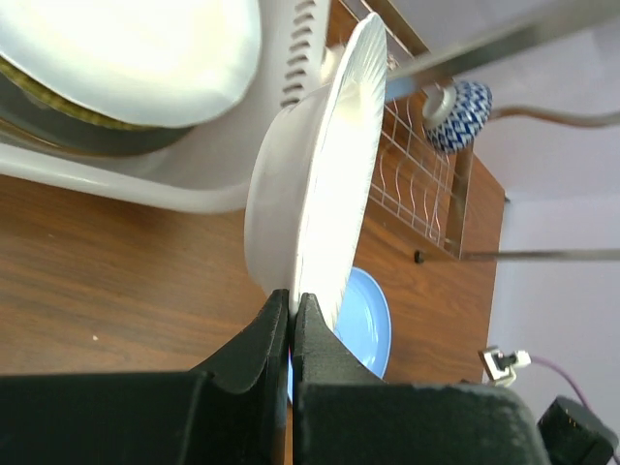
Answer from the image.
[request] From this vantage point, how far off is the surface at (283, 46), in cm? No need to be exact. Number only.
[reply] 29
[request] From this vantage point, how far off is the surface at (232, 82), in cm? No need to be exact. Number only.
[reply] 28
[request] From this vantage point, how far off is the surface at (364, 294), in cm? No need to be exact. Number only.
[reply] 52
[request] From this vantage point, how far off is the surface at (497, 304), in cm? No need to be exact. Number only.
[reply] 92
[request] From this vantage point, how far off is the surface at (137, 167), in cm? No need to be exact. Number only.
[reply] 33
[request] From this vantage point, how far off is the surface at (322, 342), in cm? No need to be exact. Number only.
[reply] 9
